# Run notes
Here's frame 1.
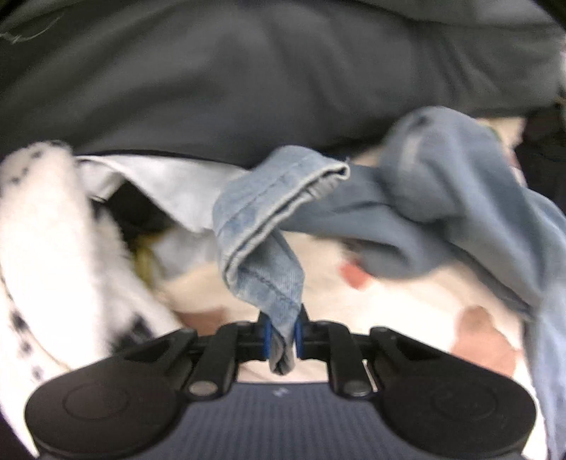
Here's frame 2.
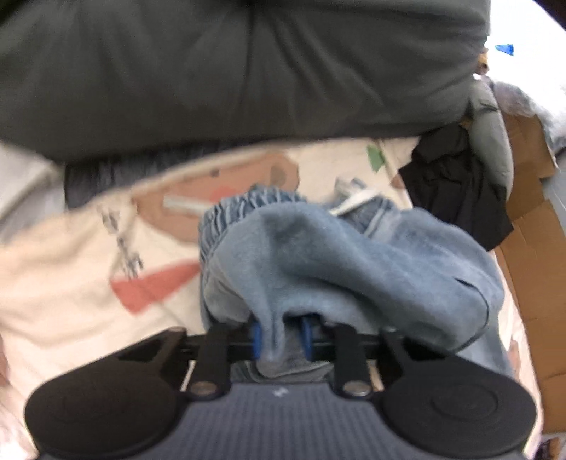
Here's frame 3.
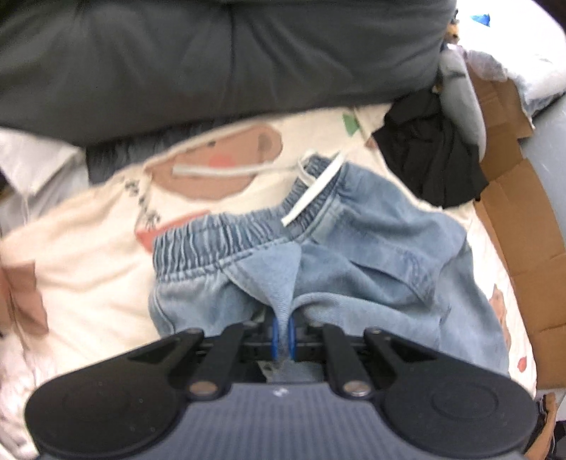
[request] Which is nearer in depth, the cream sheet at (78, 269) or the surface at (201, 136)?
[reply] the cream sheet at (78, 269)
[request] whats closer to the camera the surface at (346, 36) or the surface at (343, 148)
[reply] the surface at (346, 36)
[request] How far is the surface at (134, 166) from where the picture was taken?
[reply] approx. 292 mm
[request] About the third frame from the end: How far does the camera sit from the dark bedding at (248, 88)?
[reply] approx. 199 mm
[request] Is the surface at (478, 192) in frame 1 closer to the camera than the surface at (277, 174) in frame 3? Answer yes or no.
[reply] yes
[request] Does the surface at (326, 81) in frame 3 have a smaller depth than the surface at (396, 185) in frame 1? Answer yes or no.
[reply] no
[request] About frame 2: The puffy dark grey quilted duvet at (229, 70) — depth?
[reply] approx. 226 mm
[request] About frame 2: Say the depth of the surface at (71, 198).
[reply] approx. 224 mm
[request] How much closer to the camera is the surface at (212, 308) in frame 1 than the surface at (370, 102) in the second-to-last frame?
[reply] 84 mm
